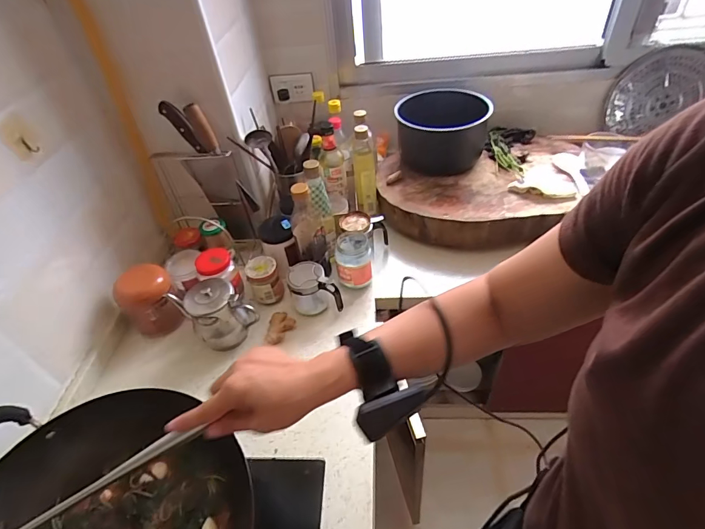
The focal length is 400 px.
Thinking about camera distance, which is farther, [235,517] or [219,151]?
[219,151]

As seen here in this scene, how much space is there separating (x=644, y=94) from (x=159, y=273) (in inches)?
50.02

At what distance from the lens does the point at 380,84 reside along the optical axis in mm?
1127

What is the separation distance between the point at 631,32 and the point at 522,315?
1.000 meters

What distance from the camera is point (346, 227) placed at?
0.934 meters

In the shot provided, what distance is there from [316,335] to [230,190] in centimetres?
41.5

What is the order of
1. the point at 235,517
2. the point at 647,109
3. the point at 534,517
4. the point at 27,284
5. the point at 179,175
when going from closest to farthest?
1. the point at 534,517
2. the point at 235,517
3. the point at 27,284
4. the point at 179,175
5. the point at 647,109

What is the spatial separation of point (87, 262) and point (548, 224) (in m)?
0.993

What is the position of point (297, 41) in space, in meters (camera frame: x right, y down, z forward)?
(-0.150, -0.604, 1.094)

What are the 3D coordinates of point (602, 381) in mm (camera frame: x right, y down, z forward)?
(149, 70, 241)

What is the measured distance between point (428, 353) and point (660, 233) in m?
0.227

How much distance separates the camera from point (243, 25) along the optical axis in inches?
33.69

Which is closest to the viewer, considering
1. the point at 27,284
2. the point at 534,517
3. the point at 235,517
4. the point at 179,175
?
the point at 534,517

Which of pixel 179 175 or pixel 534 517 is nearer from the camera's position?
pixel 534 517

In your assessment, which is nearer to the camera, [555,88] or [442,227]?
[442,227]

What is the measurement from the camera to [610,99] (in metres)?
1.080

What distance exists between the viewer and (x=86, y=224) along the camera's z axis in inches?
32.58

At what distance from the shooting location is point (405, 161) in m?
1.150

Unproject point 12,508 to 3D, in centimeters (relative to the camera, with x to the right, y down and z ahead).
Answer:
(-43.4, 31.2, 51.5)

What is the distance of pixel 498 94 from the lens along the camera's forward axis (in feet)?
3.634

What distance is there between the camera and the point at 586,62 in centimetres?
104.5

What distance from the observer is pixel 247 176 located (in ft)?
3.068

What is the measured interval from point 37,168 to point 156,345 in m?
0.393
